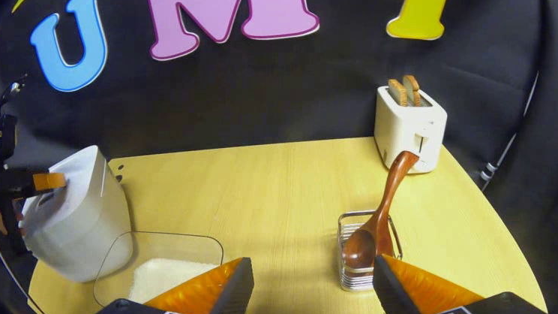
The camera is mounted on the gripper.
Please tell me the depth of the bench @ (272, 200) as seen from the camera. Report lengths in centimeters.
50.0 cm

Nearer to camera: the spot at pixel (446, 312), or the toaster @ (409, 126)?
The spot at pixel (446, 312)

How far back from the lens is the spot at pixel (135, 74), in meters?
0.469 m

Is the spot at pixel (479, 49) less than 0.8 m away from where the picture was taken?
Yes

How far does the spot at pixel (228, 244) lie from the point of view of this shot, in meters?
0.414 m

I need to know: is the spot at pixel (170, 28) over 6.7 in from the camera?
Yes

